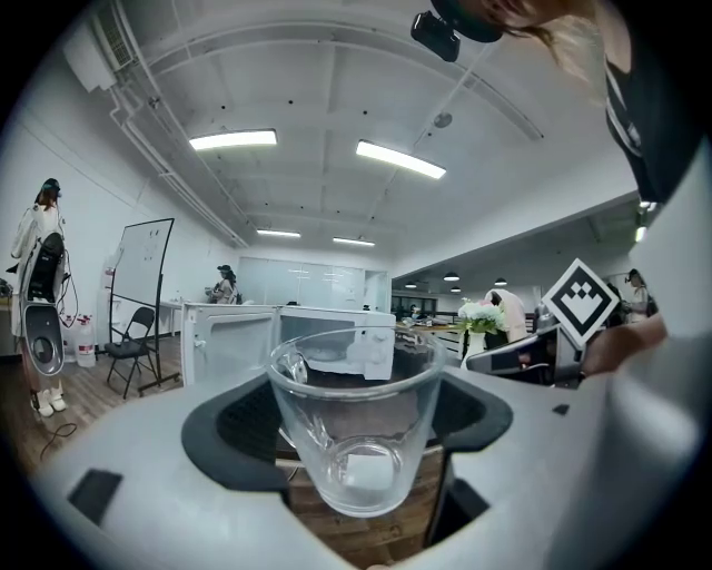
Q1. quick q: the surface at 310,208 farther from cam than the surface at 245,151?
a) Yes
b) No
A1. a

Q2. Which object has the greater depth, the surface at 411,208 or the surface at 363,170?
a) the surface at 363,170
b) the surface at 411,208
A2. b

Q3. Is the surface at 481,217 at less than 1.9 metres from the camera?
a) No
b) Yes
A3. a

Q4. Please report the distance between the lens and the surface at 441,145.
a) 4.28 metres
b) 2.27 metres
A4. b

